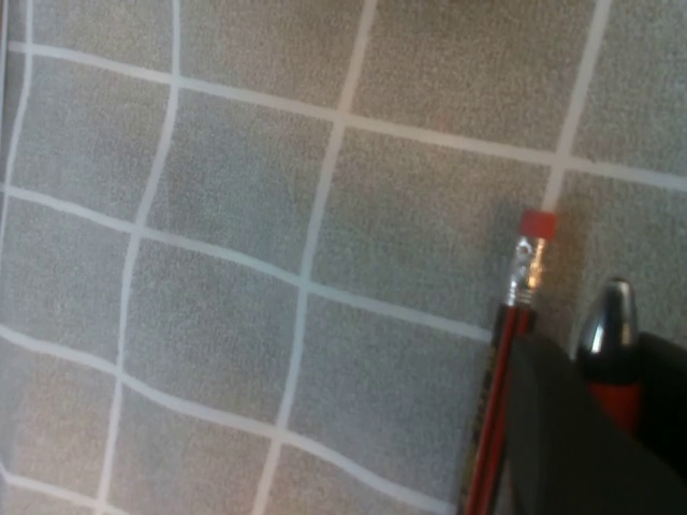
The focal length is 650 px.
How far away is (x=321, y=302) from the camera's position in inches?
6.06

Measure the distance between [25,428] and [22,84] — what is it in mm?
99

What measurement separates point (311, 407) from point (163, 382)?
4.3cm

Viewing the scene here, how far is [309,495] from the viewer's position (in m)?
0.16

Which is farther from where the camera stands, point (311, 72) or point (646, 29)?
point (311, 72)

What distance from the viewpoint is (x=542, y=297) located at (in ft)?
0.45

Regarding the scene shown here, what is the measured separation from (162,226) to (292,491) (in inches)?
2.94

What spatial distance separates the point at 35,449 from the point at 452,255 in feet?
0.44

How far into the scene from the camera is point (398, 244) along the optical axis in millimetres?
146

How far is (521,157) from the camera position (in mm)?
137

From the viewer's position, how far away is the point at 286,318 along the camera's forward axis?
0.16 meters

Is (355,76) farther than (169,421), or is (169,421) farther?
(169,421)

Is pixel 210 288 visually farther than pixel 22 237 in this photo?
No

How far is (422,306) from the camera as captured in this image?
5.72 inches

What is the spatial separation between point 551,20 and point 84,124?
120mm

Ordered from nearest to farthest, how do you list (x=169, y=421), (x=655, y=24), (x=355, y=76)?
(x=655, y=24), (x=355, y=76), (x=169, y=421)

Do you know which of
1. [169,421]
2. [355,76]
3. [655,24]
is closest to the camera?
[655,24]

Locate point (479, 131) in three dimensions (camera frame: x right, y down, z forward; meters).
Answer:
(0.031, -0.029, 0.140)

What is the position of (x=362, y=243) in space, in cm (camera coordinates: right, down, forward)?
(0.6, -0.5, 15.0)

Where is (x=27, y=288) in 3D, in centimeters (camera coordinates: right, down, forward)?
(-8.8, 0.7, 18.6)

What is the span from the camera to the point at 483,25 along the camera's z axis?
13.8 centimetres

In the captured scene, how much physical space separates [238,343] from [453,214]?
2.46 inches

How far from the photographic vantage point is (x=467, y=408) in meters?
0.14
